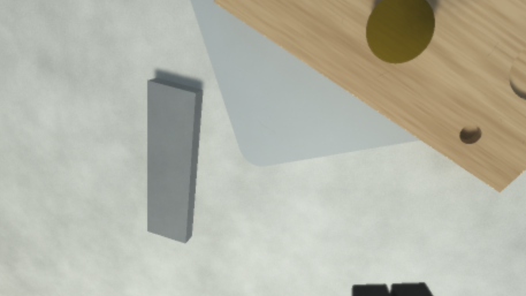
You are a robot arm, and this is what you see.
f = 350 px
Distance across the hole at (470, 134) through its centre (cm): 1 cm
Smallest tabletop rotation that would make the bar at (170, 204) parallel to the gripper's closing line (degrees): 77°
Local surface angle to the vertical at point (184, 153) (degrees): 89°
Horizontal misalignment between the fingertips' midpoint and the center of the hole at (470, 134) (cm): 4 cm
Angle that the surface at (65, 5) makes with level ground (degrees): 0°
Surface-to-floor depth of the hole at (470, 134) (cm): 1 cm
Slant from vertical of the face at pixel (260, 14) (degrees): 90°
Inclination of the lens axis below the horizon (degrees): 63°
